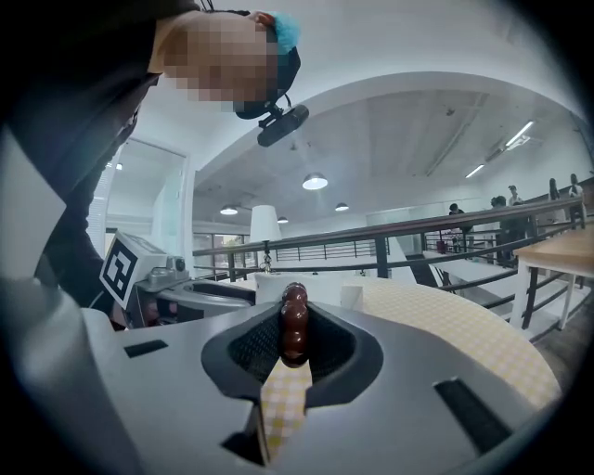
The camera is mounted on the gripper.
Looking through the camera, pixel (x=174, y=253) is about 135.4 cm away.
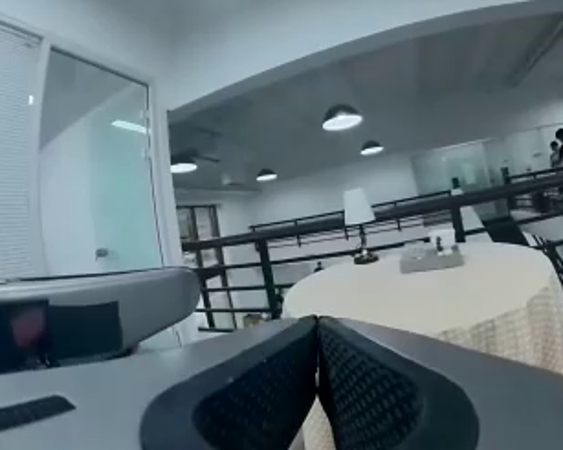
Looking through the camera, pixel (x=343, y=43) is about 149.9 cm away.
